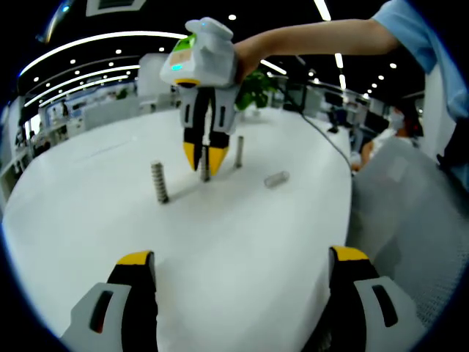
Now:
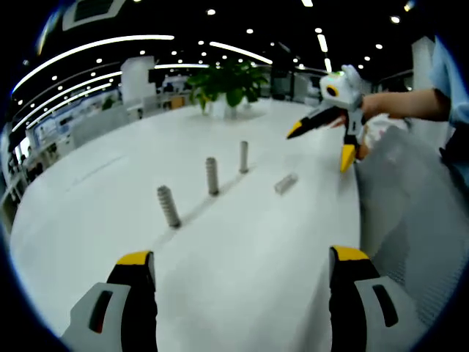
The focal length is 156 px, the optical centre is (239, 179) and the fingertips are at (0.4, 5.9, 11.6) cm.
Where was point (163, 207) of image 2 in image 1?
[155, 180]
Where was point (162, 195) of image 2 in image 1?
[155, 168]
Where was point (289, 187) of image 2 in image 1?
[280, 184]
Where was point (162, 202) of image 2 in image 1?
[154, 175]
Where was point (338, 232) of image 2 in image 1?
[326, 231]
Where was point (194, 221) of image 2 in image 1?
[183, 200]
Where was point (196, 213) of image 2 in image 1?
[186, 193]
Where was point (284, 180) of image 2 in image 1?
[275, 177]
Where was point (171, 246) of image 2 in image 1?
[156, 218]
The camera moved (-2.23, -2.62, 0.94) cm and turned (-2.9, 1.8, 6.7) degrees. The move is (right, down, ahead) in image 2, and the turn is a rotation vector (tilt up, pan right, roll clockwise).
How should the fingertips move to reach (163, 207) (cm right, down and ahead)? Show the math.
Same point in image 1: (155, 180)
Lens distortion: small
Corrected for the turn = (155, 180) rotated by (2.9, -1.8, -6.7) degrees = (149, 182)
Parallax in y = 182 − 207 = -25 px
Pixels from centre = 182 − 179 = 3 px
Depth = (focal length × move down − pixels from centre × move ahead) / parallax = (156 × (-2.62) − 3 × 0.94) / (-25) = (-408.72 − 2.82) / (-25) = -411.54 / (-25) = 16.5 cm
Right of the camera ≈ -8.8 cm
Down from the camera ≈ 3.3 cm
From the fingertips = (right, down, depth) − fingertips = (-8.8, 3.3, 16.5) − (0.4, 5.9, 11.6) = (-9.2, -2.6, 4.9) cm
Would closing now pinch that exact spot? no
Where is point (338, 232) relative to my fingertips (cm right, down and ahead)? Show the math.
Same point in image 1: (326, 231)
Lens distortion: too large to triangulate
Depth by eye ≈ 16.6 cm
Right of the camera ≈ 13.1 cm
Down from the camera ≈ 6.9 cm
From the fingertips = (right, down, depth) − fingertips = (13.1, 6.9, 16.6) − (0.4, 5.9, 11.6) = (12.7, 1.0, 5.0) cm
Would closing now pinch that exact spot? no
